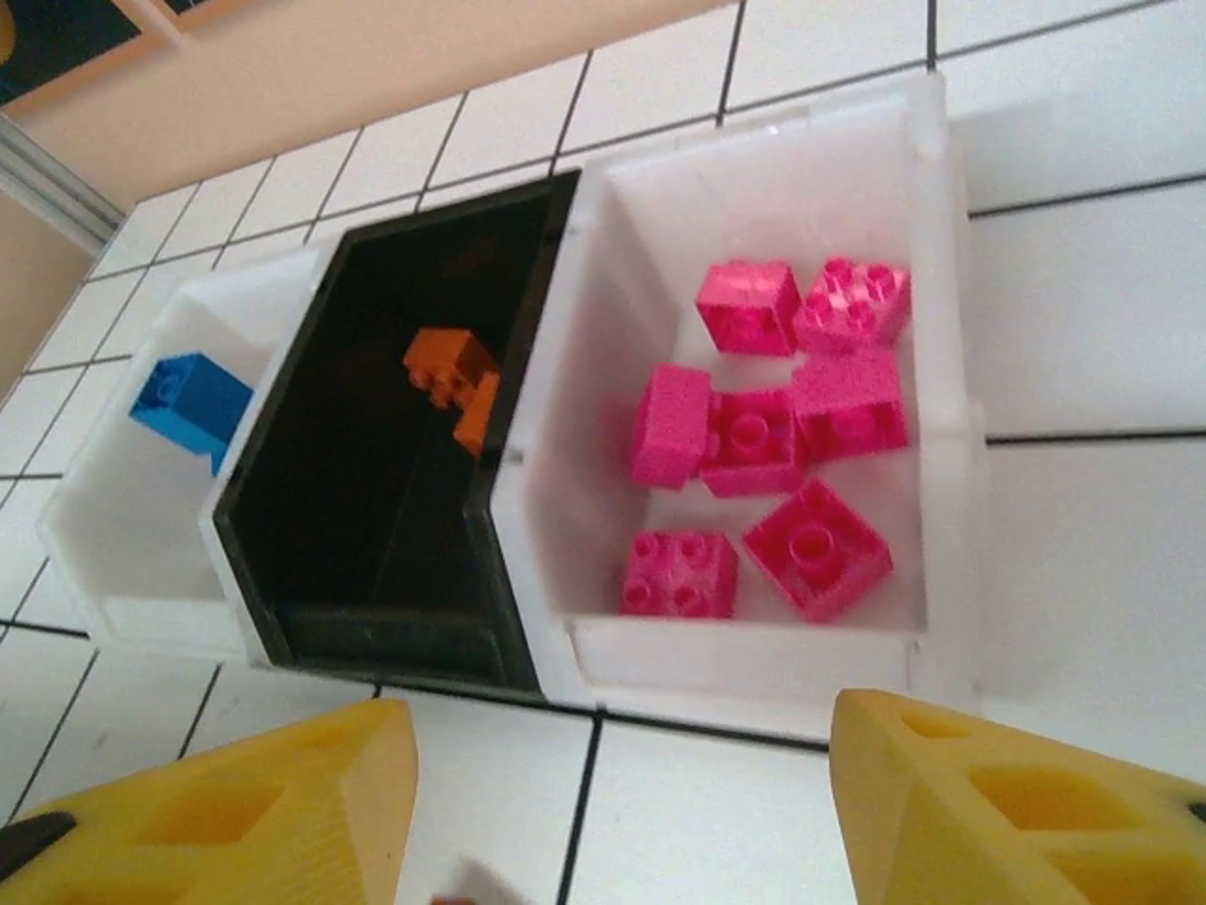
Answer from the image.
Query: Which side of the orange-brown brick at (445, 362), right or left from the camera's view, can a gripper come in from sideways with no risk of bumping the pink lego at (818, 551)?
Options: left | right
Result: left
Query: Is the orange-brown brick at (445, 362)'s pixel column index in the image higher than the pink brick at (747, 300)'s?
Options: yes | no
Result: no
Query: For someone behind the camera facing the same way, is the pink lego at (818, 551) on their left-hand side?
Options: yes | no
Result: no
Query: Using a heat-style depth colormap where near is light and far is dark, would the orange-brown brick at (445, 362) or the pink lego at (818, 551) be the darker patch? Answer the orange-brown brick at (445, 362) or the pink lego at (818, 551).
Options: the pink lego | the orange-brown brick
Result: the orange-brown brick
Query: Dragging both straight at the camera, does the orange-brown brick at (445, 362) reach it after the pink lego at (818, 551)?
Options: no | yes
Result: yes
